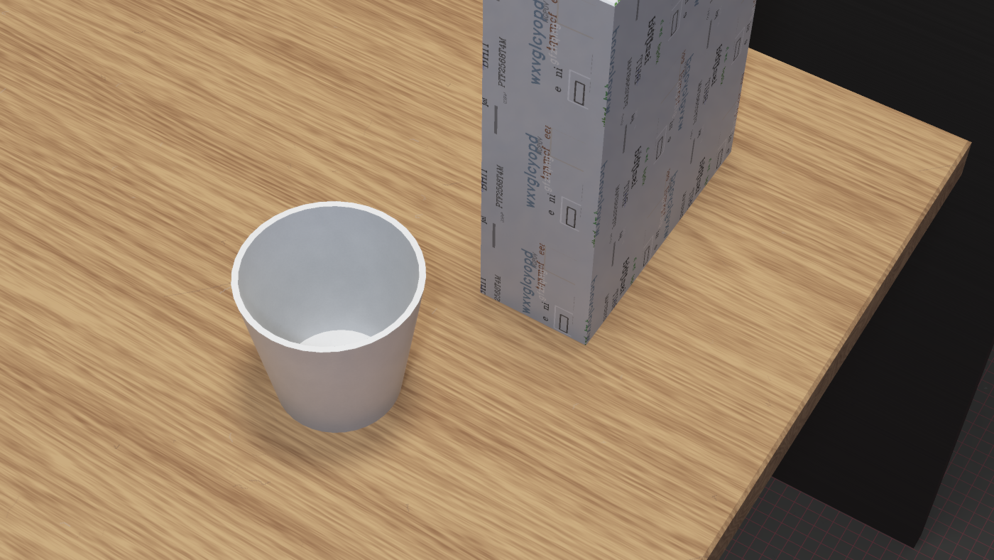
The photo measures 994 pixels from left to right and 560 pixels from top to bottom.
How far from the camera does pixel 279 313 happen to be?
855 millimetres

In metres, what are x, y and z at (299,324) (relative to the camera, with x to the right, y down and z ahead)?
(-0.096, 0.022, 0.871)

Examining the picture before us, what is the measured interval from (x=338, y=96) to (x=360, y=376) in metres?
0.237

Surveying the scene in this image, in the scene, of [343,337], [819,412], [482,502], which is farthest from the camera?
[819,412]

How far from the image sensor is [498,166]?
0.823 meters

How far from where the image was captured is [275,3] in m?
1.037

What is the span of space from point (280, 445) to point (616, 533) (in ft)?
0.537

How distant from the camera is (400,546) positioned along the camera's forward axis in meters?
0.811

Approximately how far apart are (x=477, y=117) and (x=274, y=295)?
0.191 m

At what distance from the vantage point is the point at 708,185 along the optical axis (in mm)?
952

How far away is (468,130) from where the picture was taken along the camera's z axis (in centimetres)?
97.5

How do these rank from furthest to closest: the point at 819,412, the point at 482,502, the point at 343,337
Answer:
the point at 819,412, the point at 343,337, the point at 482,502

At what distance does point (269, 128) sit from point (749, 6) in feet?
0.891

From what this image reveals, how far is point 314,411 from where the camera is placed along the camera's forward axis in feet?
2.729

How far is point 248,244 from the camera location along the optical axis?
816 mm

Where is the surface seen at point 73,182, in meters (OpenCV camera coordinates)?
(-0.224, -0.051, 0.948)

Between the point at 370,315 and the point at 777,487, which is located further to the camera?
the point at 777,487

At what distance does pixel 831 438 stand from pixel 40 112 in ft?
3.357

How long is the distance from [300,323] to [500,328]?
99 mm

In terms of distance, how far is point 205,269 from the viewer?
912 mm

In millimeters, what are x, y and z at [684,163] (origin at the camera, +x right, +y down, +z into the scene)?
(94, -58, 897)

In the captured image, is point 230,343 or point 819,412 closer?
point 230,343
